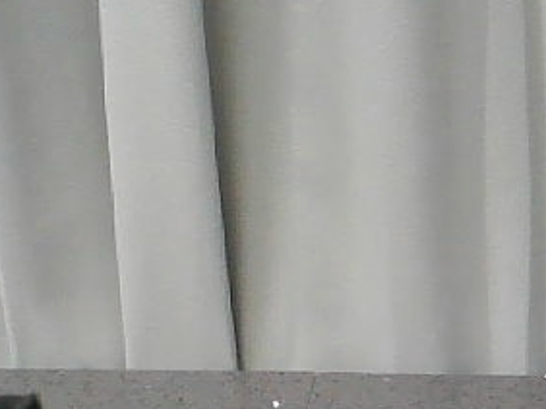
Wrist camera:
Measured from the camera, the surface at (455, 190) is 734 mm away.
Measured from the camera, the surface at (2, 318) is 832 mm away.
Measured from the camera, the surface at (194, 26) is 707 mm away.
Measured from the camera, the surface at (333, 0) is 711 mm away.
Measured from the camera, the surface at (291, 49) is 734 mm away.
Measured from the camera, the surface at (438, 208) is 738 mm away.
